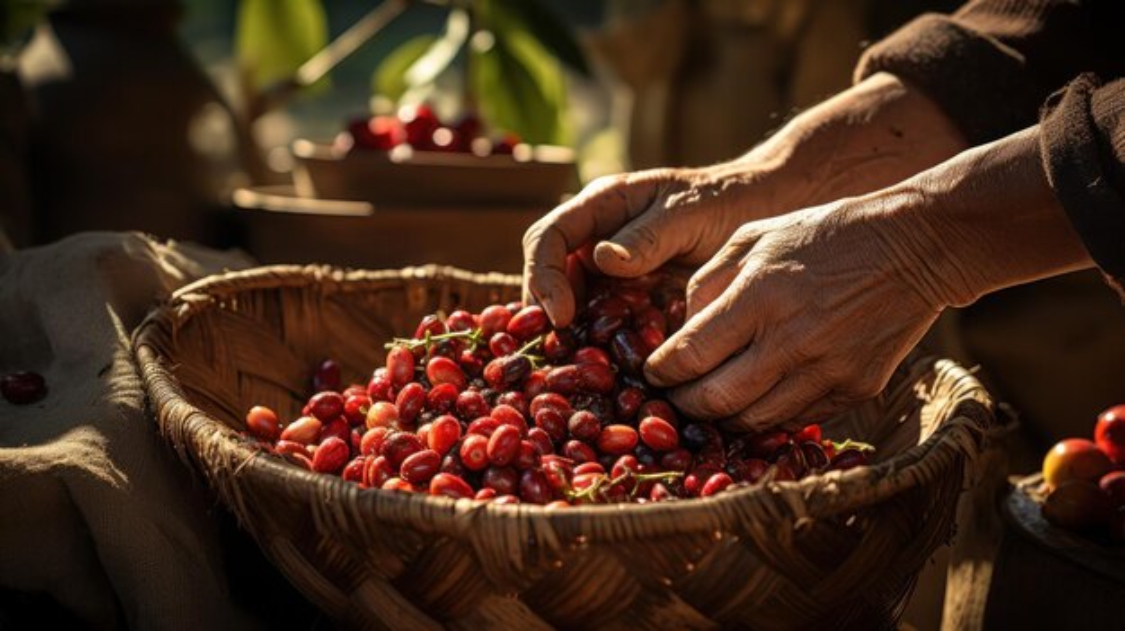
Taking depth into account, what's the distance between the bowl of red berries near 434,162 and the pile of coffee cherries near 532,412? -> Just about 0.467 m.
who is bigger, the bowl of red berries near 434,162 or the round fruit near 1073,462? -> I think the bowl of red berries.
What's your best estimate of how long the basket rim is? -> 0.330 m or so.
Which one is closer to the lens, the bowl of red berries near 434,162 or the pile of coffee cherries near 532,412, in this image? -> It looks like the pile of coffee cherries is nearer.
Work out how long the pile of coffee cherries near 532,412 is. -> Roughly 0.282 m.
